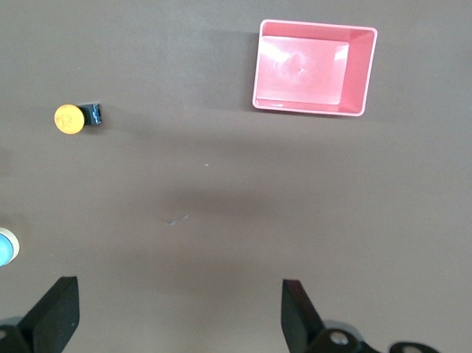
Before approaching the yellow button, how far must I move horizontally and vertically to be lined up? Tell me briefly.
16.6 cm to the left and 8.3 cm up.
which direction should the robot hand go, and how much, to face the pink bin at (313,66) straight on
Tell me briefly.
Approximately 16.7 cm to the right and 15.8 cm up.
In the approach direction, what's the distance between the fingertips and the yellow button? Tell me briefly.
Looks like 30.6 cm.
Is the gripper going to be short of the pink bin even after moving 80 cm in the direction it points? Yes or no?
no
